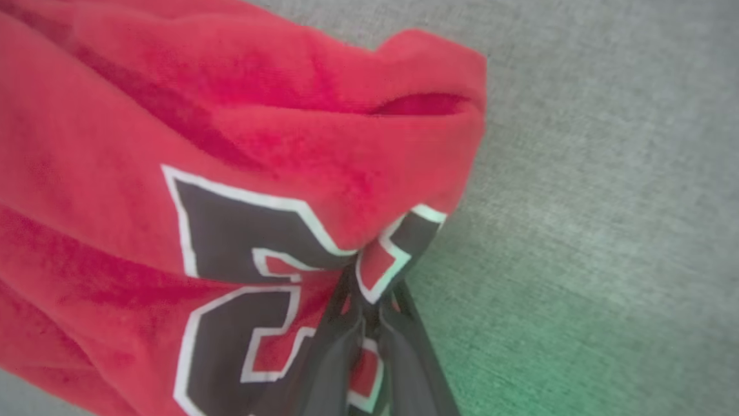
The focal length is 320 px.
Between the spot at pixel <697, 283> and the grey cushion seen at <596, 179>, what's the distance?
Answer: It comes to 4 cm.
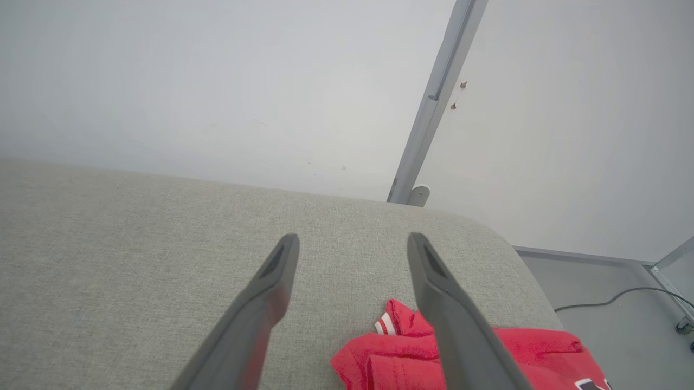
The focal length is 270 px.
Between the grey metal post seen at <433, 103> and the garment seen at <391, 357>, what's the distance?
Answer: It comes to 45 cm.
